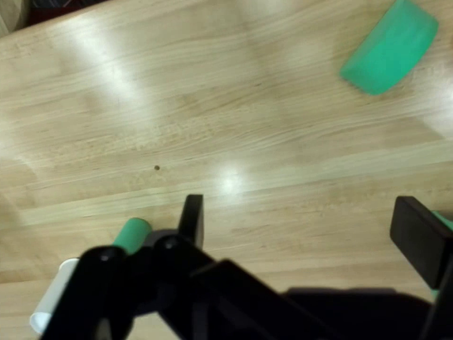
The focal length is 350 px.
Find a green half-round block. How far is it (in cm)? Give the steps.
Pixel: (389, 53)
Edges: (370, 33), (413, 67)
Apparent size = sqrt((413 - 370)^2 + (67 - 33)^2) = 55 px
Physical size: about 4.5 cm
Distance = focal length * physical size / apparent size = 350 * 4.5 / 55 = 28.6 cm
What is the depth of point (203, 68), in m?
0.357
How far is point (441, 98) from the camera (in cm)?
33.2
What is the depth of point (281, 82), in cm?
35.1
